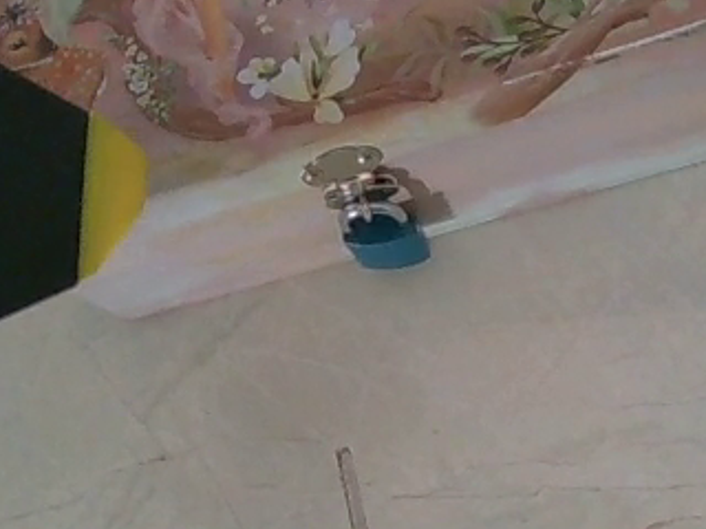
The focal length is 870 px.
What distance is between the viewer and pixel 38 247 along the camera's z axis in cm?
17.6

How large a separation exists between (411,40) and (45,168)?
0.364 feet

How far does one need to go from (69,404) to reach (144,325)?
4.3 cm

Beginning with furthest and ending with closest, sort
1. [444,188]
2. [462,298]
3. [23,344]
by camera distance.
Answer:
[23,344] → [462,298] → [444,188]

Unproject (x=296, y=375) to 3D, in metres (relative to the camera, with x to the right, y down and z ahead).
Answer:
(-0.020, 0.041, 0.313)

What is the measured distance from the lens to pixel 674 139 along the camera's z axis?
0.27 metres

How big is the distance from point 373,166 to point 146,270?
9.6 cm

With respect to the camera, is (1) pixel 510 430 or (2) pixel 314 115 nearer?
(2) pixel 314 115

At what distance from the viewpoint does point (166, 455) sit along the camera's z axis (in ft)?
1.04

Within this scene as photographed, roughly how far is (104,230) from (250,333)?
141mm

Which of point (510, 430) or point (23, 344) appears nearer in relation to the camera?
point (510, 430)

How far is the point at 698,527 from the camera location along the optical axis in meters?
0.26

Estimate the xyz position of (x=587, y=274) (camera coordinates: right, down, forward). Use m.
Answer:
(0.080, 0.004, 0.293)

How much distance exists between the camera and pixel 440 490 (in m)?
0.28

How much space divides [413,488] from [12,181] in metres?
0.17

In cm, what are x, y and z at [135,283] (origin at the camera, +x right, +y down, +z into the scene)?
(-7.6, 0.7, 30.8)

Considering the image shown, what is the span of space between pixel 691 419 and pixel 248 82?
0.560 feet

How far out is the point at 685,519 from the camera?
258 mm

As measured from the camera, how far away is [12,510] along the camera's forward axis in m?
0.33

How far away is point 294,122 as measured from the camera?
0.805ft

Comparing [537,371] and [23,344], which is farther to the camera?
[23,344]

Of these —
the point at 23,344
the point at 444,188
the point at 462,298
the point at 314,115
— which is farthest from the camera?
the point at 23,344

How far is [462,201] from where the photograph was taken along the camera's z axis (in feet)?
0.94
